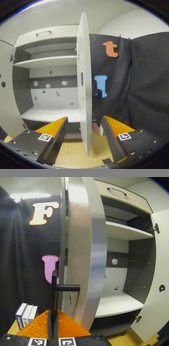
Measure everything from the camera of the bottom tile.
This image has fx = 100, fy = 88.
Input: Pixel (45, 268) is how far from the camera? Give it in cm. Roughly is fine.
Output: about 57 centimeters
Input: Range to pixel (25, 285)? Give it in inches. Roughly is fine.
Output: about 22 inches
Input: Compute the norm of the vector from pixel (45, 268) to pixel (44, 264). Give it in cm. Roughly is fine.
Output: about 3 centimeters
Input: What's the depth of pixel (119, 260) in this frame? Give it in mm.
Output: about 417 millimeters
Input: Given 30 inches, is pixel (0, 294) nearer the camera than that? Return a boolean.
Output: true
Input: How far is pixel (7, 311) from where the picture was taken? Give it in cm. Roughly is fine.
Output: about 46 centimeters
